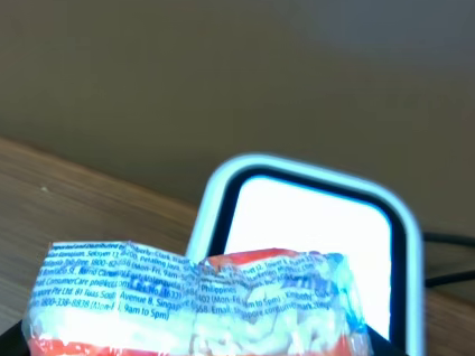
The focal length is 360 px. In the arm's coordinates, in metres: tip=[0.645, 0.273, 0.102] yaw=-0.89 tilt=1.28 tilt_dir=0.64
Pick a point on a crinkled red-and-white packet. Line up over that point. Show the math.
Crinkled red-and-white packet: pixel (197, 300)
Going straight down, the gripper lands: below the picture
Error right in the picture ≈ -0.002 m
Error up in the picture ≈ -0.015 m (measured parallel to the ground, though from here the point appears above the landing spot)
Picture right, in the arm's axes = (cos(yaw), sin(yaw)) = (cos(-0.89), sin(-0.89)) = (0.629, -0.777)
Picture up, in the arm's axes = (-sin(yaw), cos(yaw)) = (0.777, 0.629)
Move = error right × picture right + error up × picture up = -0.002 × (0.629, -0.777) + (-0.015) × (0.777, 0.629) = (-0.013, -0.008) m
Goal = tip + move = (0.645, 0.273) + (-0.013, -0.008) = (0.632, 0.265) m
Distance to move = √((-0.013)² + (-0.008)²) = 0.015 m
Lined up before the move (within 0.02 m)? 0.015 < 0.02, so yes
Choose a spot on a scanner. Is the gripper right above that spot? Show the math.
Scanner: pixel (309, 228)
Going straight down, the gripper lands: below the picture
Error right in the picture ≈ 0.052 m
Error up in the picture ≈ 0.048 m
Picture right, in the arm's axes = (cos(yaw), sin(yaw)) = (cos(-0.89), sin(-0.89)) = (0.629, -0.777)
Picture up, in the arm's axes = (-sin(yaw), cos(yaw)) = (0.777, 0.629)
Move = error right × picture right + error up × picture up = 0.052 × (0.629, -0.777) + 0.048 × (0.777, 0.629) = (0.070, -0.010) m
Goal = tip + move = (0.645, 0.273) + (0.070, -0.010) = (0.715, 0.263) m
Distance to move = √(0.070² + (-0.010)²) = 0.071 m
Lined up (within 0.02 m)? 0.071 ≥ 0.02, so no
